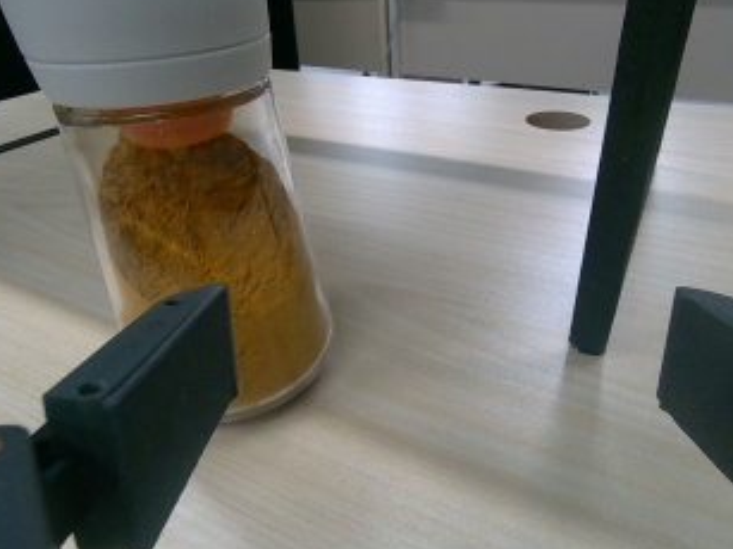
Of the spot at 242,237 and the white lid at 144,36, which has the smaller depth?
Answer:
the white lid at 144,36
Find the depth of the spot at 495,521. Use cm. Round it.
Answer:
10 cm
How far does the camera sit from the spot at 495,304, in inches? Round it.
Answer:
6 in
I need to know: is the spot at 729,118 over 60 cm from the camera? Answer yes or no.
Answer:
no
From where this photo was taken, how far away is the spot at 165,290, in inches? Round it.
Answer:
4 in
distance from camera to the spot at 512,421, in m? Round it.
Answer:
0.12 m
